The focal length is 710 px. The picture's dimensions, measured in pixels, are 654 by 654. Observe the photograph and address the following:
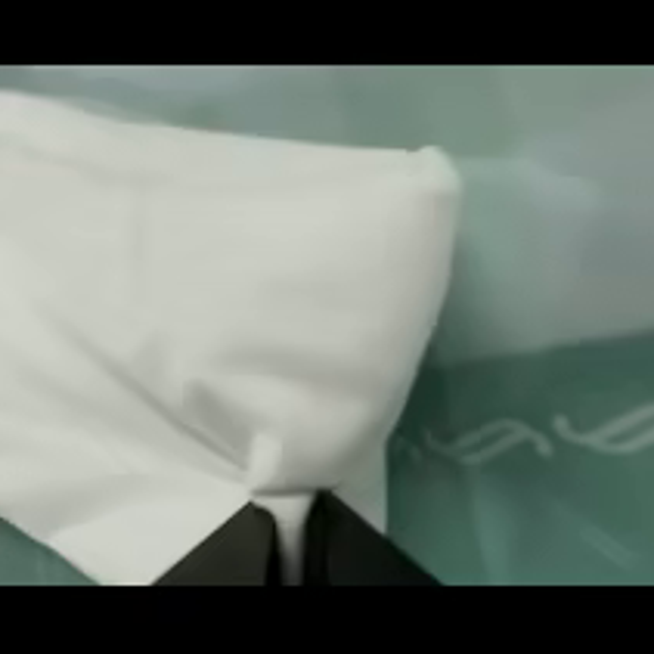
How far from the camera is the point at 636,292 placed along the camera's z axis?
0.15 metres

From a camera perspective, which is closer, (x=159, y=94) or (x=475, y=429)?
(x=475, y=429)

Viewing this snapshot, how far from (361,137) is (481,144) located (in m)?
0.03

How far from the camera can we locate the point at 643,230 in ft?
0.50

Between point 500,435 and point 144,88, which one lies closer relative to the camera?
point 500,435

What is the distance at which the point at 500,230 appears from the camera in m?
0.17

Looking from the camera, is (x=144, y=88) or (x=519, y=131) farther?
(x=144, y=88)

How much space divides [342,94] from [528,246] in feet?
0.21

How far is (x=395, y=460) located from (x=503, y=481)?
29 mm

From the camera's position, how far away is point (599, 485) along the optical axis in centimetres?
15.6

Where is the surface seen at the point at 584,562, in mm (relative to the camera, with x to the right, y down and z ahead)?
(58, 53, 162)

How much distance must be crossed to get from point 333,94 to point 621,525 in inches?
4.98

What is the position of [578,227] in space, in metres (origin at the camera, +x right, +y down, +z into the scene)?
(0.054, -0.021, 0.159)

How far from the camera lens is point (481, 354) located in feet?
0.59

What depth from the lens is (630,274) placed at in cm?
15.4

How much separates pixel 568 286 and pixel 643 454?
0.04 metres

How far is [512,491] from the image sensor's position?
16.9cm

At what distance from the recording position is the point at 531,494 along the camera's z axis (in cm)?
16.5

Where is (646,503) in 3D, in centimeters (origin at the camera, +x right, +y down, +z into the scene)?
(6.7, 3.7, 15.2)

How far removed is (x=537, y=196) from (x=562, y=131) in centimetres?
1.4

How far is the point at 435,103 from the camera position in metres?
0.17
